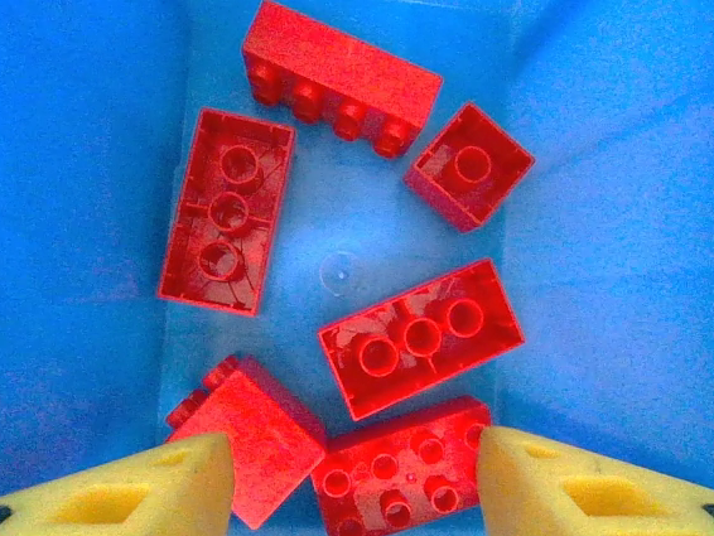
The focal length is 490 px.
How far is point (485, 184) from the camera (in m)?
0.18
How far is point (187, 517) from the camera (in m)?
0.07
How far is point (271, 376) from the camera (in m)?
0.17
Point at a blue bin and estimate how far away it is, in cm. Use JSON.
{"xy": [85, 71], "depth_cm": 10.5}
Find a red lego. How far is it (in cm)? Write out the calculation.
Position in the image: (308, 66)
Edges: (243, 41), (425, 121)
Size in the image = sqrt((425 - 243)**2 + (121 - 41)**2) = 199 px
Actual size ~ 6.3 cm
Depth = focal length * actual size / size in the image = 490 * 6.3 / 199 = 15.5 cm
